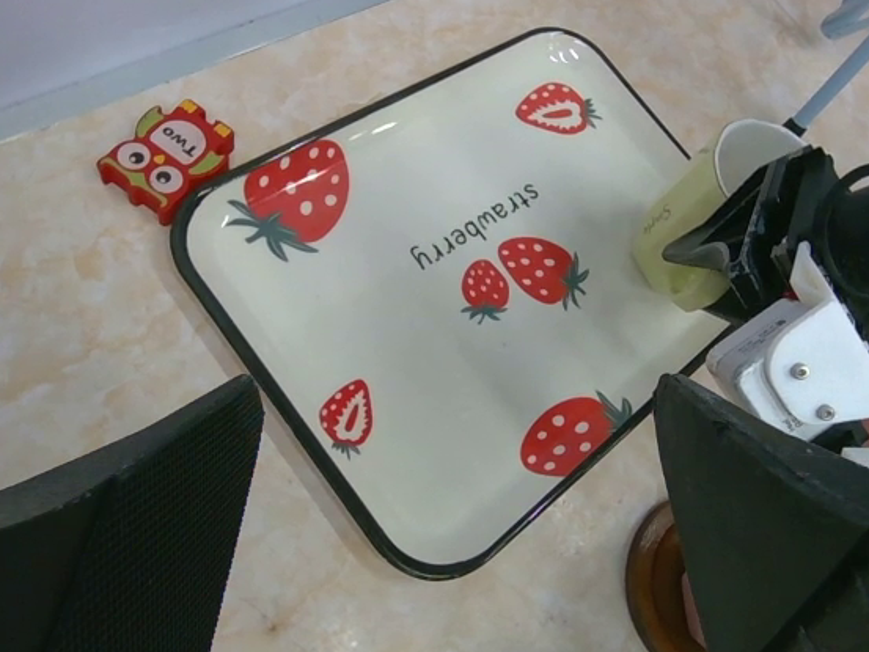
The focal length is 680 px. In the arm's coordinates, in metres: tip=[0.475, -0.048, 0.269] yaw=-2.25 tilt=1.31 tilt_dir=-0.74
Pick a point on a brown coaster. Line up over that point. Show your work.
Brown coaster: pixel (656, 567)
Going straight down, the gripper lands at: (351, 523)
Offset right in the picture ≈ 0.179 m
Offset up in the picture ≈ -0.018 m
Picture right, in the arm's axes = (cos(yaw), sin(yaw)) = (cos(-2.25), sin(-2.25)) = (-0.628, -0.778)
Picture up, in the arm's axes = (-sin(yaw), cos(yaw)) = (0.778, -0.628)
Move = offset right × picture right + offset up × picture up = 0.179 × (-0.628, -0.778) + (-0.018) × (0.778, -0.628) = (-0.126, -0.128) m
Target = tip + move = (0.475, -0.048) + (-0.126, -0.128) = (0.349, -0.176) m
Distance to move = √((-0.126)² + (-0.128)²) = 0.180 m
Lined up before the move (within 0.02 m)? 0.180 ≥ 0.02, so no
